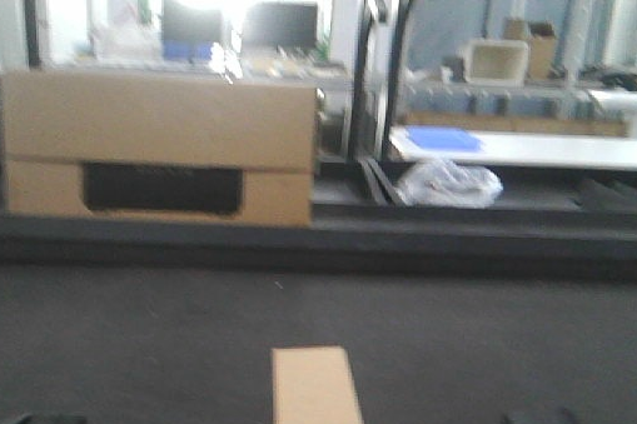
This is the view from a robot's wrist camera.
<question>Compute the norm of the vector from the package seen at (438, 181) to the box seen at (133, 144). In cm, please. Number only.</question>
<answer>96</answer>
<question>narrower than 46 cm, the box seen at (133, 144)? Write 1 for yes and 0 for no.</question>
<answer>1</answer>
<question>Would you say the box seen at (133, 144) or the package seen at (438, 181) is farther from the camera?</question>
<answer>package</answer>
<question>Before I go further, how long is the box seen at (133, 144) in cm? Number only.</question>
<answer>45</answer>
